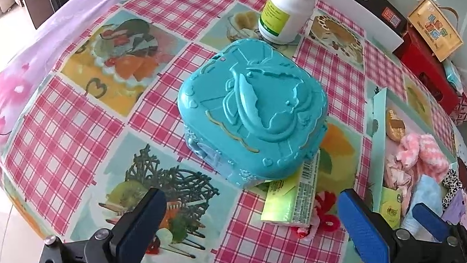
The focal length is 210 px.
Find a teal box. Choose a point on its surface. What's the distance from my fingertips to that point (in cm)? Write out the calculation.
Where the fingertips would meet: at (250, 186), depth ≈ 13.1 cm
Teal box: at (254, 113), depth ≈ 10.4 cm
Ahead = object depth - fingertip depth = 10.4 - 13.1 = -2.7 cm
Right of the fingertips ≈ 0.2 cm
Down from the fingertips ≈ -4.4 cm
Total distance = √(ahead² + right² + down²) = √((-2.7)² + 0.2² + (-4.4)²) = 5.2 cm
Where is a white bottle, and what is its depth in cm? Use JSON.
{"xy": [289, 6], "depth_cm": 20.5}
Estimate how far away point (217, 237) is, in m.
0.15
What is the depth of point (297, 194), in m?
0.14
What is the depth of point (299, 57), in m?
0.27
